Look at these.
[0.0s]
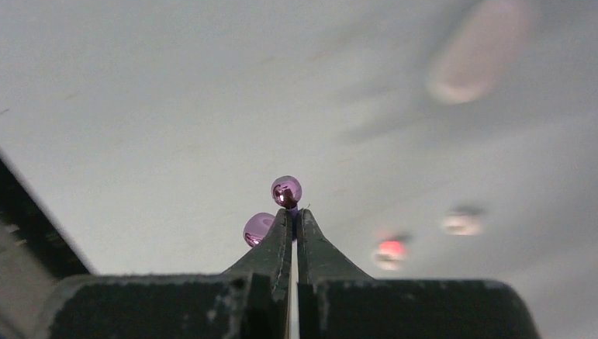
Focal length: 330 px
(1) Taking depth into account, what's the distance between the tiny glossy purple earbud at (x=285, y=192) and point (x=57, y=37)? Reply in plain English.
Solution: The distance is about 14 cm.
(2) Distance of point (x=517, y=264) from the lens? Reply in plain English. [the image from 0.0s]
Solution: It's roughly 34 cm from the lens.
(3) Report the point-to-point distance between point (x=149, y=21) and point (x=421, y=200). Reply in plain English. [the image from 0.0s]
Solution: Just about 23 cm.
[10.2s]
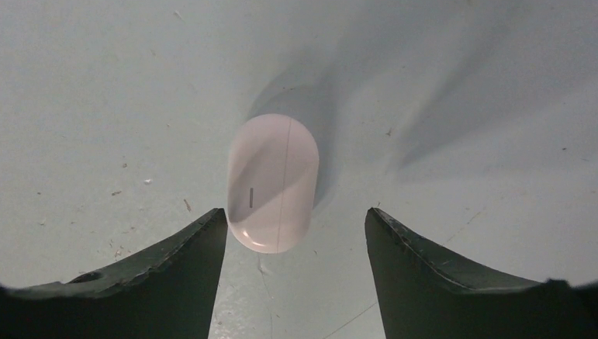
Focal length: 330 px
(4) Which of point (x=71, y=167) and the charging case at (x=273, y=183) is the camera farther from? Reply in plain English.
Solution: Point (x=71, y=167) is the farther one.
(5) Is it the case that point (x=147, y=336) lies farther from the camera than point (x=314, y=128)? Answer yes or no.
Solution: no
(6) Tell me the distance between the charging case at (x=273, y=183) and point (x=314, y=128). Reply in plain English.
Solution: Around 3 cm.
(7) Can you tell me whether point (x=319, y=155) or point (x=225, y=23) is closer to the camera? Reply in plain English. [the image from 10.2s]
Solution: Point (x=225, y=23) is closest.
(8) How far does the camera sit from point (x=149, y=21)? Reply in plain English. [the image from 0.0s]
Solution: Looks like 17 cm.
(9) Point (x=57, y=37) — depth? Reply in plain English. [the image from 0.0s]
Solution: Around 17 cm.
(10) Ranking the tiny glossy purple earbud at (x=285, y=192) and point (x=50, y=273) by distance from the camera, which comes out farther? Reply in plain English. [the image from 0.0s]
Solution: It's point (x=50, y=273).
